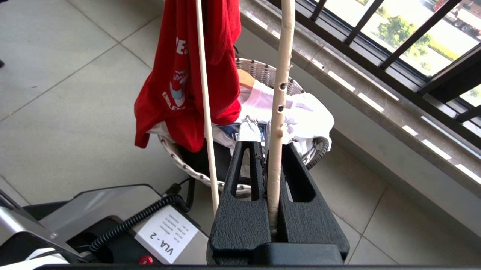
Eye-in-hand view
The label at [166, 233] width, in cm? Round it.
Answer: 10 cm
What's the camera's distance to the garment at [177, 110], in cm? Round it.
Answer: 50 cm
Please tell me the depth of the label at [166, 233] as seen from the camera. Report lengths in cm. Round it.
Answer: 54 cm
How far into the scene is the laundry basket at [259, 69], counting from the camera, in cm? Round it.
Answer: 66 cm
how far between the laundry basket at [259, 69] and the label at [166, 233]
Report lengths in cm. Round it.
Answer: 47 cm
